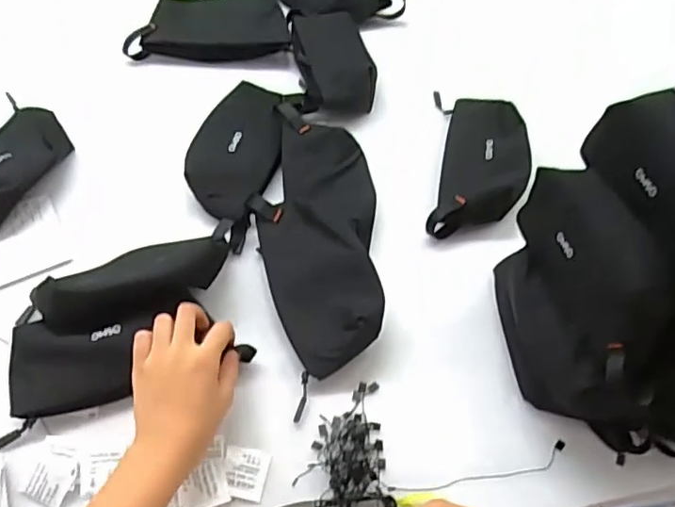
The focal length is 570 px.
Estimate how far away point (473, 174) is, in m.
0.633
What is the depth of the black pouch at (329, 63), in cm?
72.8
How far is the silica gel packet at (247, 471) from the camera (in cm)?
49.1
